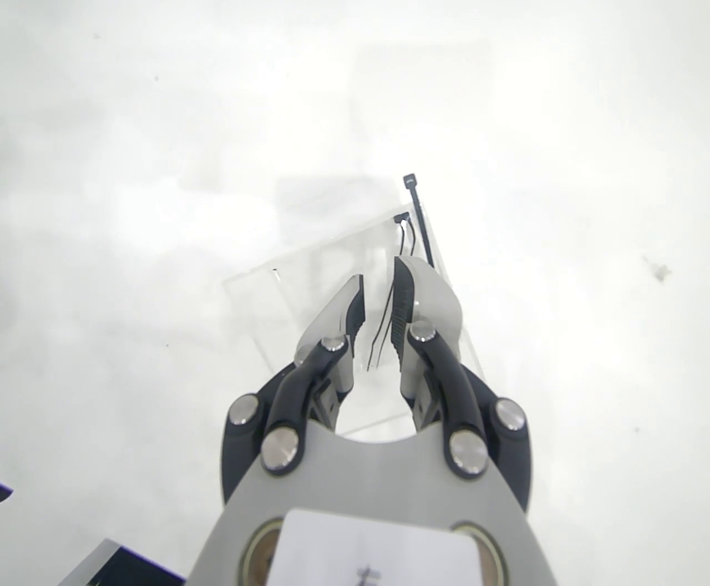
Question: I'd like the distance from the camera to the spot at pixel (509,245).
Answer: 5.5 inches.

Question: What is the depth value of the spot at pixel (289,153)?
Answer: 5.3 inches.

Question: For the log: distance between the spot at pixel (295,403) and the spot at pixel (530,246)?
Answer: 5.6 inches.

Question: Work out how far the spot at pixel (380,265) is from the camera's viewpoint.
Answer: 5.7 inches.

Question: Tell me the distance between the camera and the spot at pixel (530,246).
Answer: 5.5 inches.

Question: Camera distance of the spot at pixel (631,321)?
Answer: 5.8 inches.

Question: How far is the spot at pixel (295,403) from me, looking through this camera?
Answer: 2.6 inches.

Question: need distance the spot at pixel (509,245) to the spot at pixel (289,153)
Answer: 5.2 inches.

